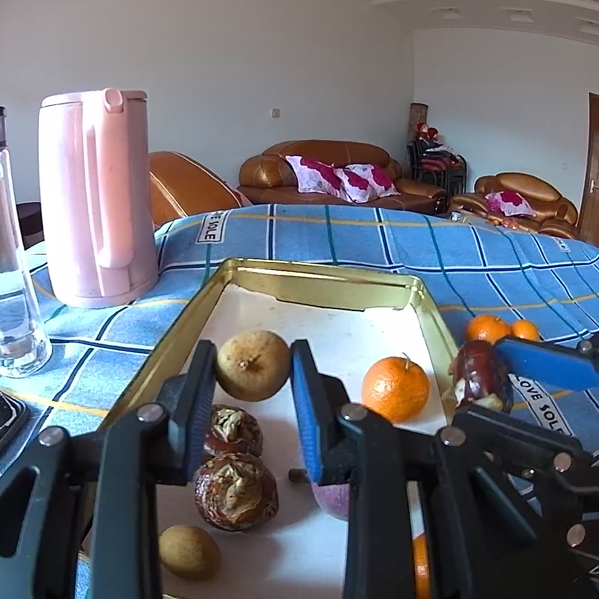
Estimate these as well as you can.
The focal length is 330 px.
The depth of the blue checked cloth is 0.385 m.
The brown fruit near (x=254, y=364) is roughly 0.025 m across.
